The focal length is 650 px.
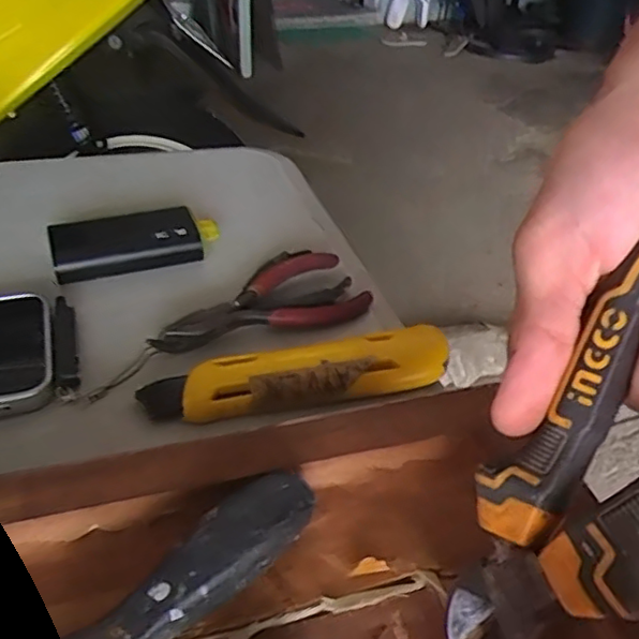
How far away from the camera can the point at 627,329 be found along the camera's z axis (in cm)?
17.7

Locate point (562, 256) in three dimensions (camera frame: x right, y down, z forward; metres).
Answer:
(0.069, -0.018, 0.186)

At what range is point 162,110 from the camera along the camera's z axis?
1.185m

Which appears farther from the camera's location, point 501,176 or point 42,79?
point 501,176

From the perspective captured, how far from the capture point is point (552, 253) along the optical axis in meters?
0.187

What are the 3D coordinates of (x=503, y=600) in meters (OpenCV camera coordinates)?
(0.050, 0.076, 0.176)

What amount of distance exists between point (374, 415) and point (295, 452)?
0.117ft

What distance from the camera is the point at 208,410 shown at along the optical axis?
288 millimetres

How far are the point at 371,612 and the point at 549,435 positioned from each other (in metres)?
0.074

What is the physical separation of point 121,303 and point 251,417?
0.367 ft

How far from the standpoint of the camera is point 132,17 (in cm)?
94.0

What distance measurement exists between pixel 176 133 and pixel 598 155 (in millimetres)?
1178

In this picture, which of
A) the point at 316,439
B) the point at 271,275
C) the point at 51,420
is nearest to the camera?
the point at 316,439

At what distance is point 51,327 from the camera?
0.329 meters

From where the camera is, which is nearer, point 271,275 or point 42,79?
point 271,275

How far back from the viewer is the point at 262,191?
0.463 m

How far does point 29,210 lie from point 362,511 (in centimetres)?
31.4

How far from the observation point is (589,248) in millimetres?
183

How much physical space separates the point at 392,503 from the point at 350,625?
48 millimetres

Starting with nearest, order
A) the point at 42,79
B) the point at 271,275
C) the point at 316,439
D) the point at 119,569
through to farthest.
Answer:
1. the point at 119,569
2. the point at 316,439
3. the point at 271,275
4. the point at 42,79

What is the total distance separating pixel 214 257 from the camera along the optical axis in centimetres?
39.0

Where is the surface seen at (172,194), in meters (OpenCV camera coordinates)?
(-0.101, -0.085, 0.445)
